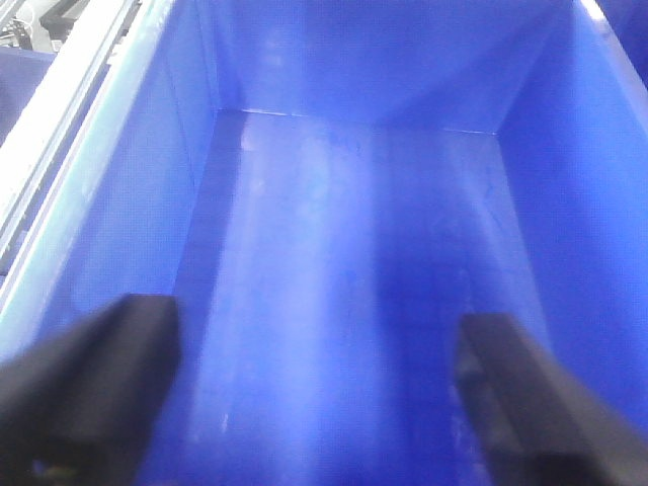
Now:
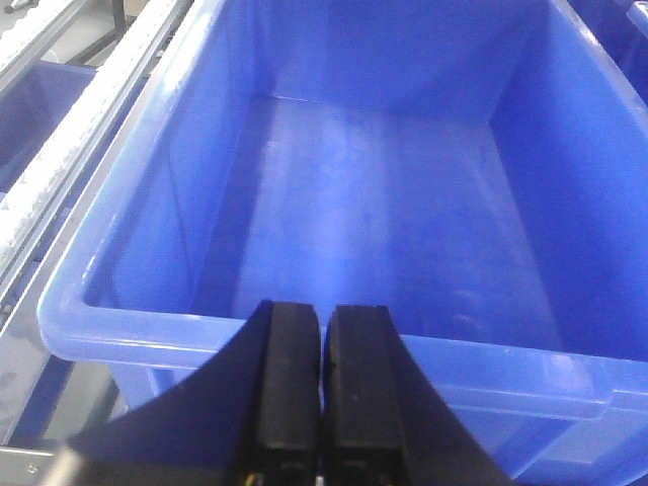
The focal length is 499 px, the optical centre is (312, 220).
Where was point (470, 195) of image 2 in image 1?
[473, 239]
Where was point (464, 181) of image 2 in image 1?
[466, 219]
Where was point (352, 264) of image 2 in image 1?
[332, 347]
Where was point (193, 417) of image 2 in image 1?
on the gripper
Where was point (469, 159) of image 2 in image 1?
[472, 186]
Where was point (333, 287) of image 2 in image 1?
[308, 382]
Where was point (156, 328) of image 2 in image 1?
out of view
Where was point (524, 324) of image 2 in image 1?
hidden
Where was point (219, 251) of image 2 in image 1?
hidden
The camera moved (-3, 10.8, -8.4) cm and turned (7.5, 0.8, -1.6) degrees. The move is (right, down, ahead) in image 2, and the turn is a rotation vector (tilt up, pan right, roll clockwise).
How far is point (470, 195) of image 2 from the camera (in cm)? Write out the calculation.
Match in image 1: (473, 239)
Lens distortion: small
With the camera's turn undone = (473, 239) rotated by (-7.5, -0.8, 1.6) degrees = (466, 309)
Shift in y = 309 - 195 = 114 px
Pixels from centre = 309 - 220 = 89 px
Depth = (focal length * move down - pixels from centre * move ahead) / shift = (499 * 10.8 - 89 * (-8.4)) / 114 = (5389.2 - (-747.6)) / 114 = 6136.8 / 114 = 53.8 cm
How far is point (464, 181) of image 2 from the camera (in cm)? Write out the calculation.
Match in image 1: (466, 219)
Lens distortion: small
With the camera's turn undone = (466, 219) rotated by (-7.5, -0.8, 1.6) degrees = (459, 289)
Shift in y = 289 - 181 = 108 px
Pixels from centre = 289 - 220 = 69 px
Depth = (focal length * move down - pixels from centre * move ahead) / shift = (499 * 10.8 - 69 * (-8.4)) / 108 = (5389.2 - (-579.6)) / 108 = 5968.8 / 108 = 55.3 cm
